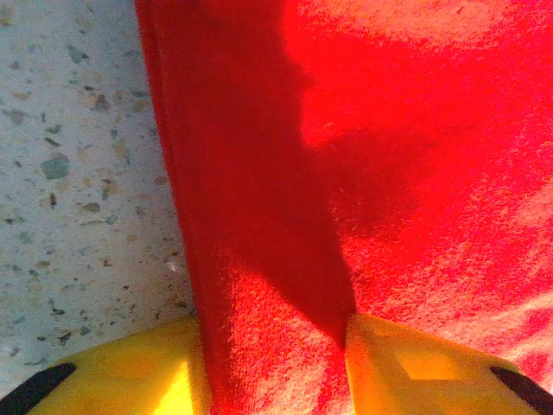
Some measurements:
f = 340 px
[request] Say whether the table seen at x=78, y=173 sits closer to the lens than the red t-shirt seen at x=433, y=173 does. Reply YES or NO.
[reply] YES
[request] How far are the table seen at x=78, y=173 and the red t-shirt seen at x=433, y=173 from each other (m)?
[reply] About 0.080 meters apart.
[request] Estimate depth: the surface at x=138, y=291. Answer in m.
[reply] Roughly 0.077 meters.
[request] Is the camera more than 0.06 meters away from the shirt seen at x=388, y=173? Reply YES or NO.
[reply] YES
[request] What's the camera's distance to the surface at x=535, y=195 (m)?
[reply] Close to 0.097 meters.
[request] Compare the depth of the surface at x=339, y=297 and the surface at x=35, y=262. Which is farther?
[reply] The surface at x=339, y=297, I'd say.
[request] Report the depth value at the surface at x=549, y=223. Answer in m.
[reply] That's 0.102 meters.
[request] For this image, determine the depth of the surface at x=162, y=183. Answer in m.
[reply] 0.070 meters, roughly.
